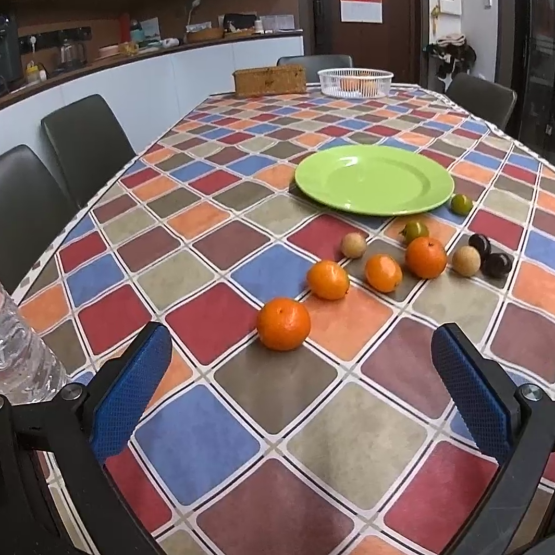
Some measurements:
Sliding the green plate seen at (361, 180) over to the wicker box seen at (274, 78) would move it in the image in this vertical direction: up.
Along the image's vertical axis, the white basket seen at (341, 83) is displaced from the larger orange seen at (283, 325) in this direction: up.
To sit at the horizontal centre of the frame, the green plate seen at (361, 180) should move left.
